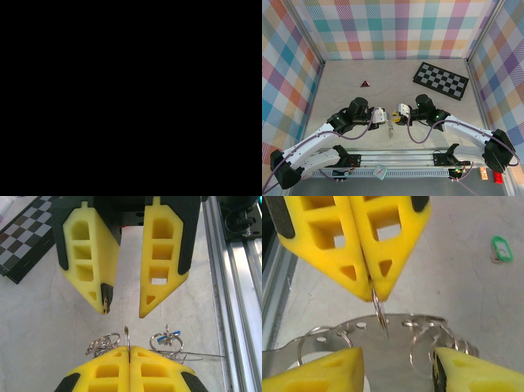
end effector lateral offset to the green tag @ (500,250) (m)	right: 0.14
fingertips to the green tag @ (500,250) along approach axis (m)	0.29
